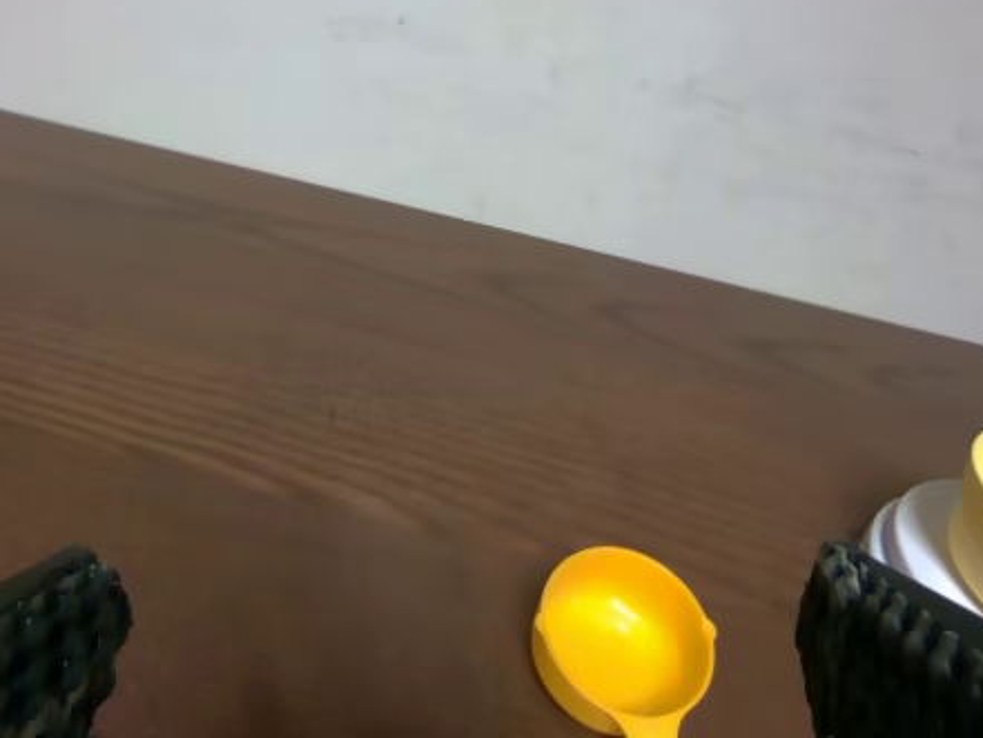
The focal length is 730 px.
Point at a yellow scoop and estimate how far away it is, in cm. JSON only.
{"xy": [625, 634], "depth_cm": 27.9}
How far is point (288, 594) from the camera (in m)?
0.277
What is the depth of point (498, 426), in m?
0.388
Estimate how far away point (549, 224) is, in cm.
60.9
